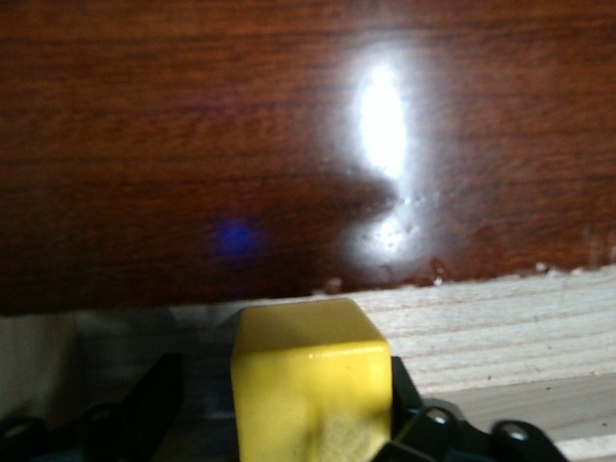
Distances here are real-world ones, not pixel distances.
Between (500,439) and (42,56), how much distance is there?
0.495 ft

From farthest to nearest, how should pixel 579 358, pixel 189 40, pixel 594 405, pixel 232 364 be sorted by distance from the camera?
1. pixel 579 358
2. pixel 594 405
3. pixel 232 364
4. pixel 189 40

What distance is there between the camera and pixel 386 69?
100 mm

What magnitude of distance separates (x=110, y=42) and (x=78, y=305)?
0.068 meters

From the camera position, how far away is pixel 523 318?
0.192 meters

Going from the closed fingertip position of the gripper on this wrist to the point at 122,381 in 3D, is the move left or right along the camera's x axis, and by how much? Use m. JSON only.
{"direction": "left", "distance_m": 0.077}

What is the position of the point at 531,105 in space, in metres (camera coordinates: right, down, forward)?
(0.063, -0.036, 0.105)

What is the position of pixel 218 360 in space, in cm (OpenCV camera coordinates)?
(-4.4, 6.1, 17.7)

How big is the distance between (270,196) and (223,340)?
0.330 feet

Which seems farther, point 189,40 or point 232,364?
point 232,364

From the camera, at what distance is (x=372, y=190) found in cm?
10.3

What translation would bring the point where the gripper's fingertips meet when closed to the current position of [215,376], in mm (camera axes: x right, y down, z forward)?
(-35, 9, 14)

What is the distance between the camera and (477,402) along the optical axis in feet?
0.605

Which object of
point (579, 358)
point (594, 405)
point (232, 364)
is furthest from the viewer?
point (579, 358)

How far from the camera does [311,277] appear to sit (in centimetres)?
10.3

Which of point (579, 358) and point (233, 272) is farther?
point (579, 358)

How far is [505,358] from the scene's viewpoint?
19.4 cm

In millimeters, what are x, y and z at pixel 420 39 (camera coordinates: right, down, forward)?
(30, -52, 100)

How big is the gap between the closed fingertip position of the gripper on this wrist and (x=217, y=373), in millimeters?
38

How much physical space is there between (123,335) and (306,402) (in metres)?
0.098

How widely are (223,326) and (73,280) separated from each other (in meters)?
0.086

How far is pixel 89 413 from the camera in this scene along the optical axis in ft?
0.354

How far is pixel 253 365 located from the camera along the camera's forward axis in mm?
118

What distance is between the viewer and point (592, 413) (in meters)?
0.173

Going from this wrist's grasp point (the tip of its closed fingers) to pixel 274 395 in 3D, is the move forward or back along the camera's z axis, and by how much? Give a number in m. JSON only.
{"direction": "back", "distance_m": 0.044}

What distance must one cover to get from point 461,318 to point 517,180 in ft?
0.333

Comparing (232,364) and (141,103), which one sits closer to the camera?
(141,103)
